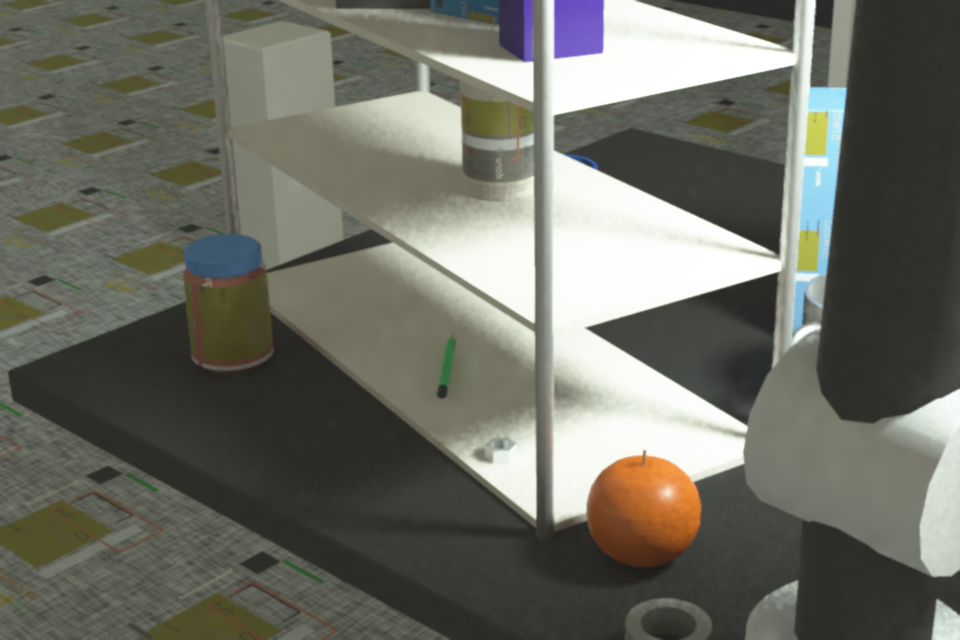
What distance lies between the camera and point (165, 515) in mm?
2181

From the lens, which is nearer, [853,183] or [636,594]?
[853,183]

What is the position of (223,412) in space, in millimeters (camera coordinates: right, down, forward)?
(-193, 70, 1174)

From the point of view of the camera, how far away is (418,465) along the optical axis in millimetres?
1095

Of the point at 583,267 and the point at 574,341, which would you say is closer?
the point at 583,267

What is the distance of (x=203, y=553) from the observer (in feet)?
6.86

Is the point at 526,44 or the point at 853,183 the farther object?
the point at 526,44

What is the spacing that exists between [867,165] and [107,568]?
1.56 metres

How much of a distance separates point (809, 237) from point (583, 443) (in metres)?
0.27

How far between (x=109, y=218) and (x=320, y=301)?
2.03 meters

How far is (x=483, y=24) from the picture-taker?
1065mm

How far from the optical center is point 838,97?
1209 millimetres

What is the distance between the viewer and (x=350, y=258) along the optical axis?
1430 millimetres

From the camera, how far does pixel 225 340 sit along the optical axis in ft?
3.98

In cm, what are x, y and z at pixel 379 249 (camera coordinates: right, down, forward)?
(-9.3, -6.6, 144.8)

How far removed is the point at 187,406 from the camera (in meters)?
1.18

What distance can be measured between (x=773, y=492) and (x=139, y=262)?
238.1 centimetres
